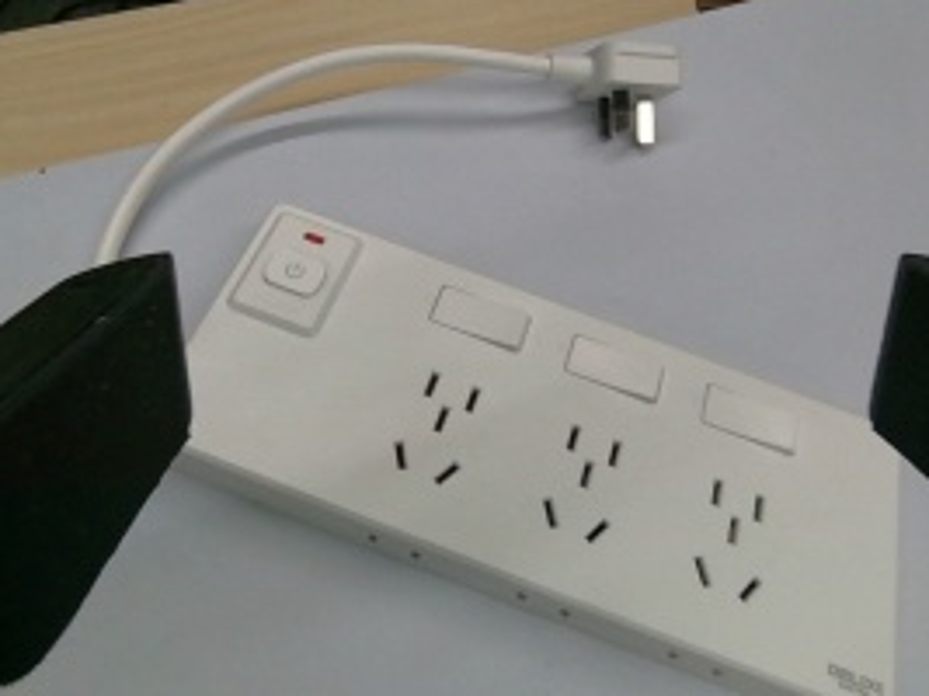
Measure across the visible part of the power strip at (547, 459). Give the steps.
Actual size ~ 20.9 cm
Opposite edges: (200, 328), (894, 590)
Size in pixels = sqrt((894 - 200)**2 + (590 - 328)**2) = 742 px
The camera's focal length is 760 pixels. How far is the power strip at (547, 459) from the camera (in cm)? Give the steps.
Distance from the camera = focal length * actual size / size in pixels = 760 * 20.9 / 742 = 21.4 cm
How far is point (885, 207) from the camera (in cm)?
31.6
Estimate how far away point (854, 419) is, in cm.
23.3
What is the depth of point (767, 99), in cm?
34.0
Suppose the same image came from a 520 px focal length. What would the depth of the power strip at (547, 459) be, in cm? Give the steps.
Distance from the camera = focal length * actual size / size in pixels = 520 * 20.9 / 742 = 14.6 cm
